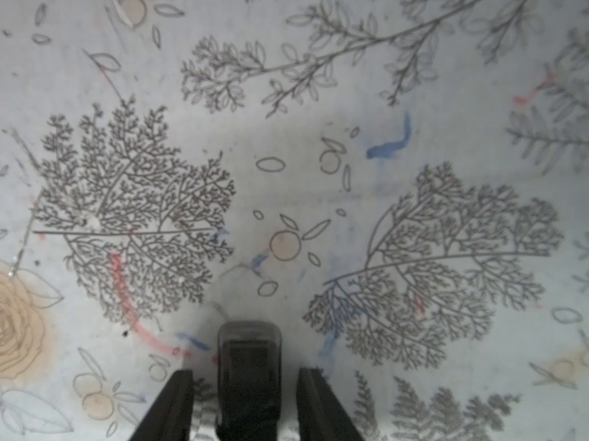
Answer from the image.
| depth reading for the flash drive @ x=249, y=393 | 3 inches |
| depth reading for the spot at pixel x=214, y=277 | 3 inches |
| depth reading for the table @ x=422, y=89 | 3 inches |
